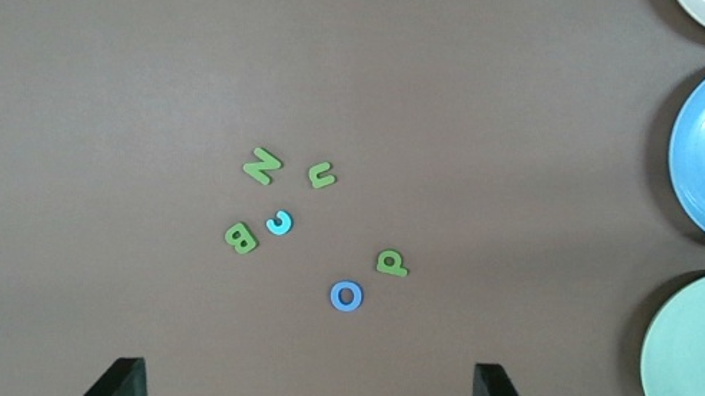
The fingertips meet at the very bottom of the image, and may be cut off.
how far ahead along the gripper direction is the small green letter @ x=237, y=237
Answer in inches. around 16.7 in
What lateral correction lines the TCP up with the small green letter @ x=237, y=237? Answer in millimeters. left by 106 mm
